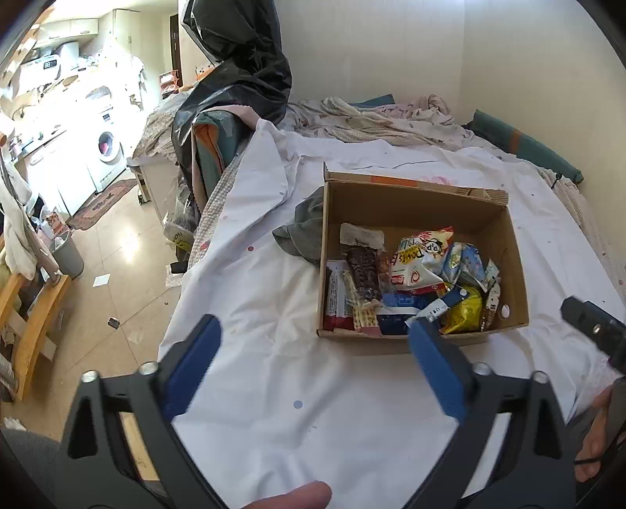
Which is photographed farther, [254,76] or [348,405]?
[254,76]

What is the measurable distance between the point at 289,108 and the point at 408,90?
991 millimetres

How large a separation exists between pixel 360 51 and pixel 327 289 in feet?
5.612

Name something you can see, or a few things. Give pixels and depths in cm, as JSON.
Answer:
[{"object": "white sheet", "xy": [274, 352], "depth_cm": 27.7}]

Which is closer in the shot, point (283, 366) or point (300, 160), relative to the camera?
point (283, 366)

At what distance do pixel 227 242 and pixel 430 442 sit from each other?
41.0 cm

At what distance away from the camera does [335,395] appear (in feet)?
0.791

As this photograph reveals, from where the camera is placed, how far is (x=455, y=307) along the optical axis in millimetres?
275

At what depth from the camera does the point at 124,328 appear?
0.750 meters

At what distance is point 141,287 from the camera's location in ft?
3.017

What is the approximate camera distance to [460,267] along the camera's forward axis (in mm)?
287

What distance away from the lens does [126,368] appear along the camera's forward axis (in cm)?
62.6

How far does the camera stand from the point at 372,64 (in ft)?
4.203

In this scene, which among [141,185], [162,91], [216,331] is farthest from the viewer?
[162,91]

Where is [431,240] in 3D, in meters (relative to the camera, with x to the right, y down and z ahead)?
(0.156, -0.014, 0.295)

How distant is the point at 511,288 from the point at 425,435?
22.9 cm

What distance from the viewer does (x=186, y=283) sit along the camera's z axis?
0.336 metres

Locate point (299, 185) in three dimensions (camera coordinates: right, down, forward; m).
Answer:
(-0.035, -0.157, 0.565)
